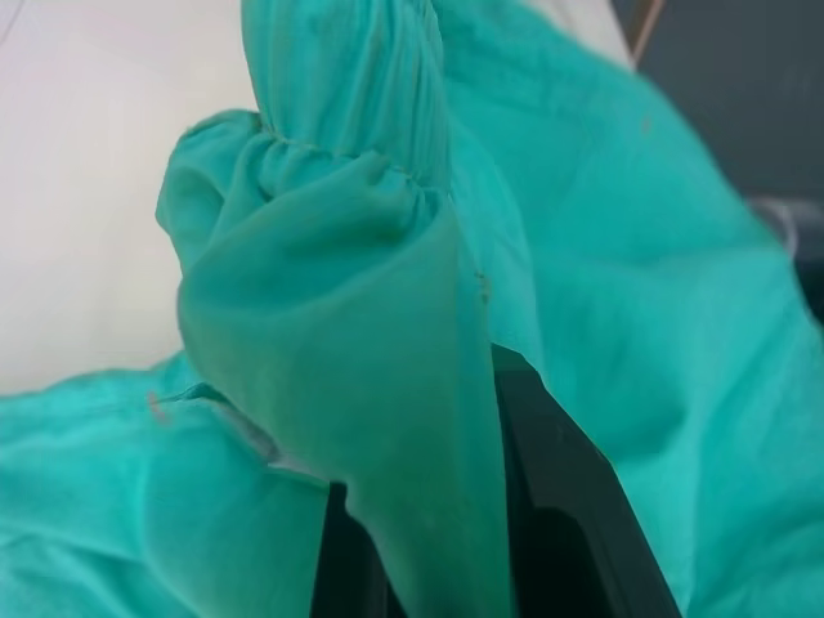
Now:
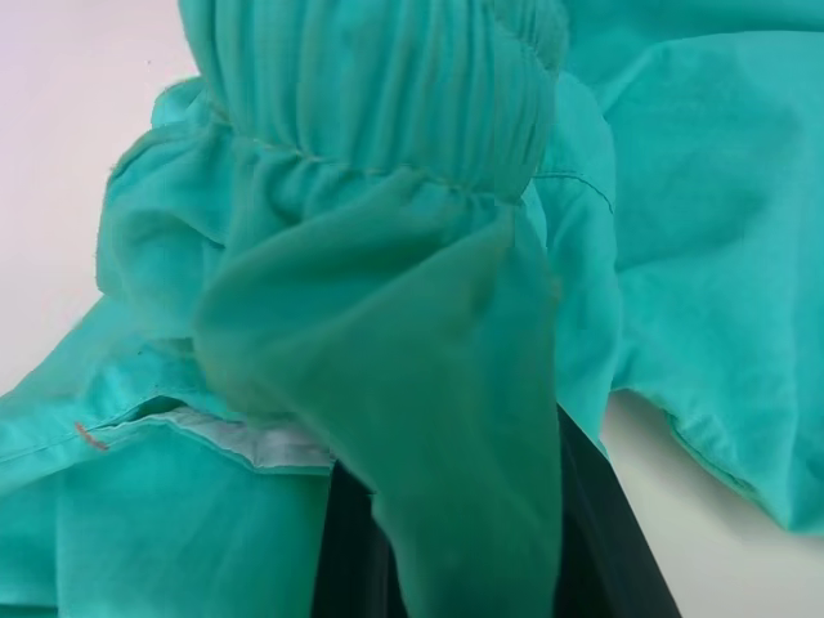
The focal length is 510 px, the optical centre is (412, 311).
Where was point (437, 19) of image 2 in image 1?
moved
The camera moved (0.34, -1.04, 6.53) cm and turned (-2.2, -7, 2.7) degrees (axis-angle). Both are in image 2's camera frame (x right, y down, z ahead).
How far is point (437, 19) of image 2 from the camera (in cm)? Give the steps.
Same point in image 1: it moved, so can't triangulate
Depth ≈ 6.3 cm
